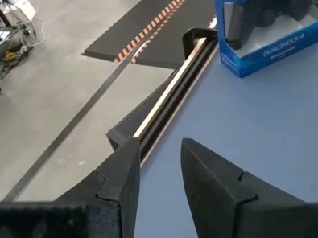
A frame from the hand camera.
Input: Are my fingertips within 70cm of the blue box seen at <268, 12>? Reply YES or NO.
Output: YES
